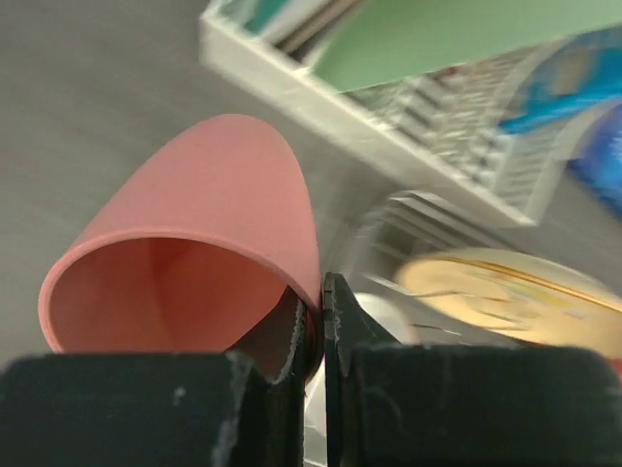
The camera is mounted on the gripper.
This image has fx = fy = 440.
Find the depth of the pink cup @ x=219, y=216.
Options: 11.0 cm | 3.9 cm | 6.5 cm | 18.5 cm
11.0 cm
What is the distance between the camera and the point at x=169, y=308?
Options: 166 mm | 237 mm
166 mm
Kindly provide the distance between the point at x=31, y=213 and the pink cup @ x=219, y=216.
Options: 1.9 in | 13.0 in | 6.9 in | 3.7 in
13.0 in
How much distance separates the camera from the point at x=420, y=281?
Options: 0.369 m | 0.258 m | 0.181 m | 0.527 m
0.369 m
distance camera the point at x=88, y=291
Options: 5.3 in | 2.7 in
5.3 in
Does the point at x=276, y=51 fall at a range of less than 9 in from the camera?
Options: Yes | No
No
